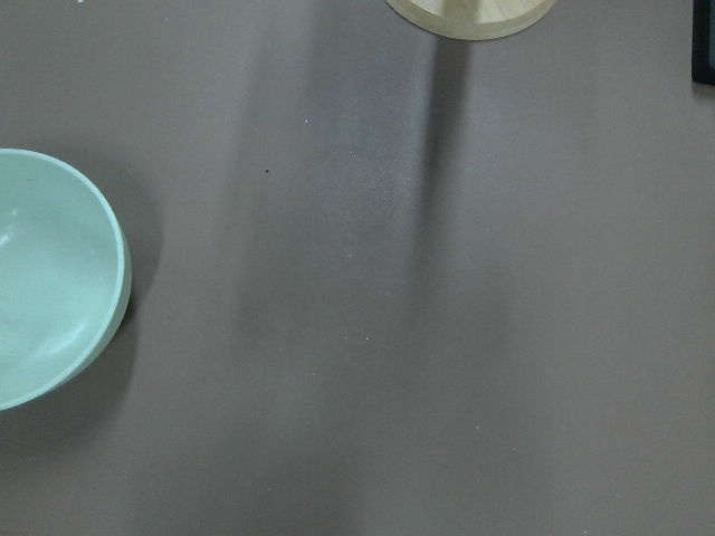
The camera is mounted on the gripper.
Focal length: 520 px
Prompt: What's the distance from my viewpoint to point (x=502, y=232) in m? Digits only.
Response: 0.334

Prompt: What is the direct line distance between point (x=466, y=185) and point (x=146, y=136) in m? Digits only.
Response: 0.212

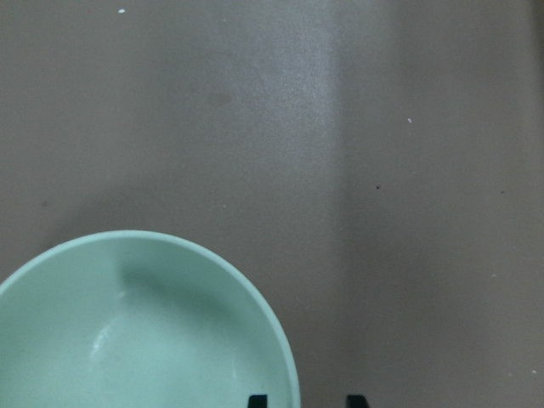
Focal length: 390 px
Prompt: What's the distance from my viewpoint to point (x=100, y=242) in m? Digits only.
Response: 0.160

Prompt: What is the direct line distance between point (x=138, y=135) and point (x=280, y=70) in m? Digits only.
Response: 0.091

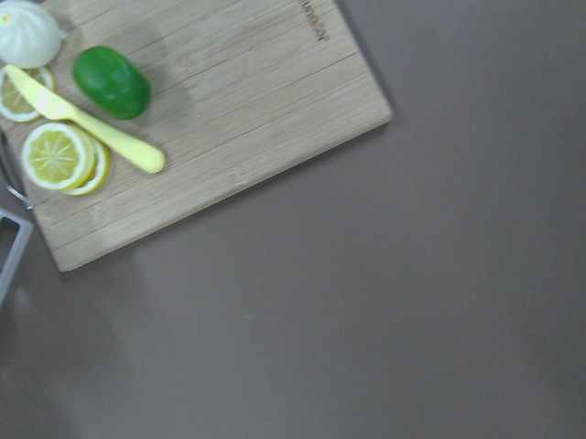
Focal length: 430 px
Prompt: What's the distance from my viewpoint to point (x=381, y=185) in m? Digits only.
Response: 0.378

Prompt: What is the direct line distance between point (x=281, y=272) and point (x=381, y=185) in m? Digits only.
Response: 0.118

